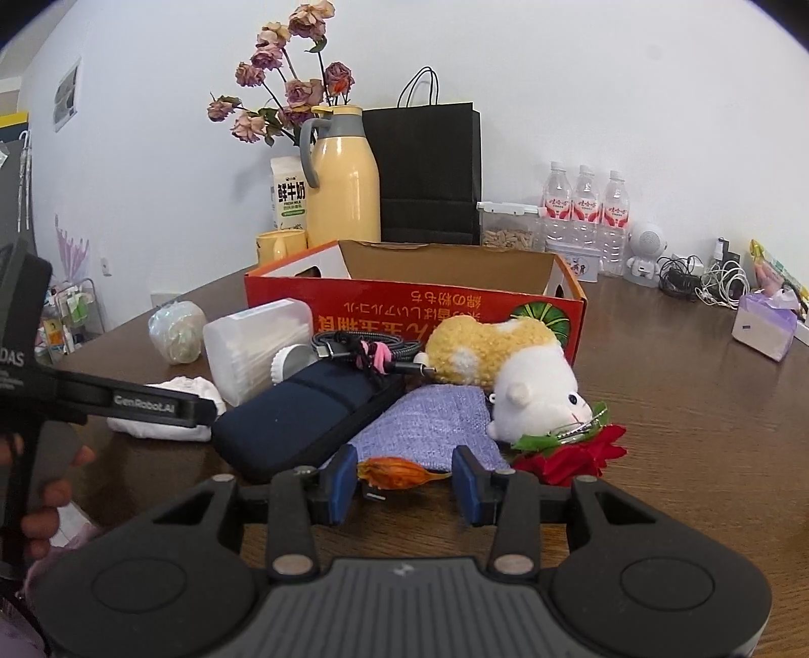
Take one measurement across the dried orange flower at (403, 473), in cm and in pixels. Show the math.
Real span ≈ 1.4 cm
Edge pixels: (403, 458), (403, 490)
Span in pixels = 490 - 458 = 32 px
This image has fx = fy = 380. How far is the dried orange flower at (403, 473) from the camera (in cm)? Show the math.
Distance = focal length * real span / span in pixels = 380 * 1.4 / 32 = 16.6 cm
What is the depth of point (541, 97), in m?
0.61
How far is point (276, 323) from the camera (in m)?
0.28
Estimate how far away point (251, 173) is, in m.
0.89
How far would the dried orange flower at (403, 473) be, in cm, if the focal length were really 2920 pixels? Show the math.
Distance = focal length * real span / span in pixels = 2920 * 1.4 / 32 = 127.7 cm
